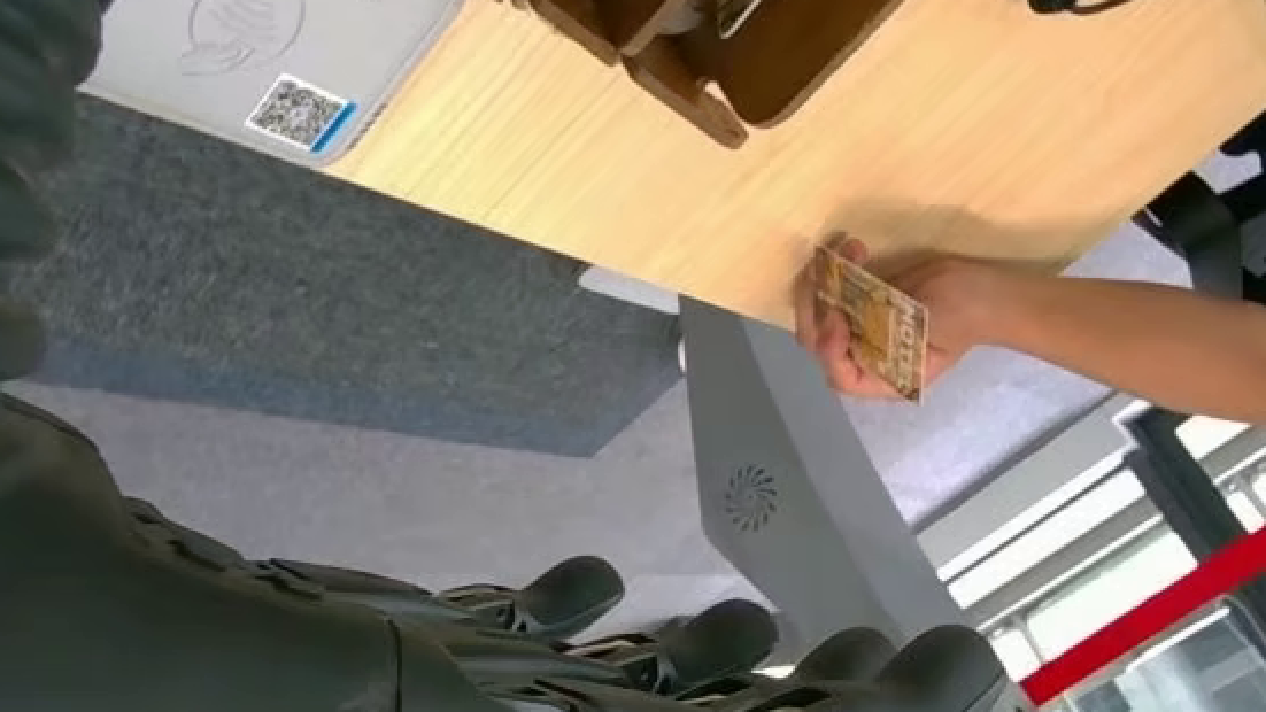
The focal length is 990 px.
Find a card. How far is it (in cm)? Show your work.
Location: (888, 315)
Endpoints: (813, 279), (925, 359)
Size in pixels = sqrt((925 - 813)^2 + (359 - 279)^2) = 138 px
Physical size: about 7.2 cm
Distance from the camera = focal length * physical size / size in pixels = 990 * 7.2 / 138 = 51.7 cm
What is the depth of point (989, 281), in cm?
54.5
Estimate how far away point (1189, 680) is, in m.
2.985
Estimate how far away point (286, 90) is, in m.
0.284
